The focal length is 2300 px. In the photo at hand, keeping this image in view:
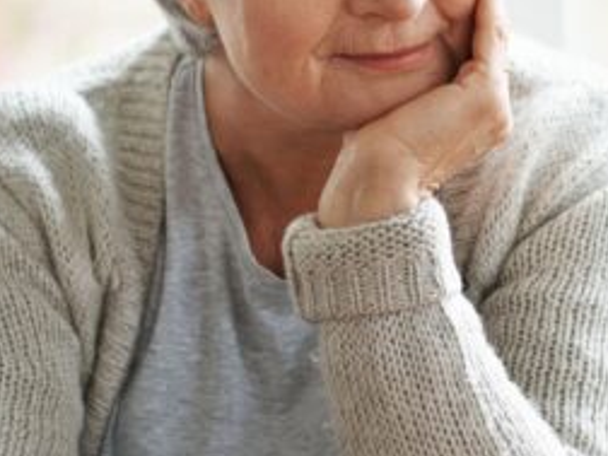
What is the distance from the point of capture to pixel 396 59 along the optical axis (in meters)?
1.61

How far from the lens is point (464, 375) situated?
4.95 feet

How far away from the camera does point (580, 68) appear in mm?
1762

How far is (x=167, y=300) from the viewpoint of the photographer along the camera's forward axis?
1.73 m

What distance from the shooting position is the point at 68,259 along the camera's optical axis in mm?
1679

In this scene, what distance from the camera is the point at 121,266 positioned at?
1.70 meters

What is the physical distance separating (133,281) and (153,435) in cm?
12

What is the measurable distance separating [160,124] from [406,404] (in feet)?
1.19

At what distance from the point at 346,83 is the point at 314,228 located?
0.41 ft

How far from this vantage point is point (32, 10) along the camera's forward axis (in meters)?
2.36

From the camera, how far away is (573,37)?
85.2 inches

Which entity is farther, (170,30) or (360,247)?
(170,30)

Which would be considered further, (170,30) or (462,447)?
(170,30)

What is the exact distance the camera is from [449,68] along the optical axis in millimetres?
1643

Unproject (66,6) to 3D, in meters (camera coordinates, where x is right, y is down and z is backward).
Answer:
(-0.24, -0.23, -2.36)

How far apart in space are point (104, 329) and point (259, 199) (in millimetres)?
162

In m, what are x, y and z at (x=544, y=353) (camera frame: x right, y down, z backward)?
(0.16, 0.09, -1.58)

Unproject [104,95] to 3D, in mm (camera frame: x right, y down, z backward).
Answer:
(-152, -102, -1787)

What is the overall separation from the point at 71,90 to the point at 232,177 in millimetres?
140

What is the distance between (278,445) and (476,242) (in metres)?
0.21
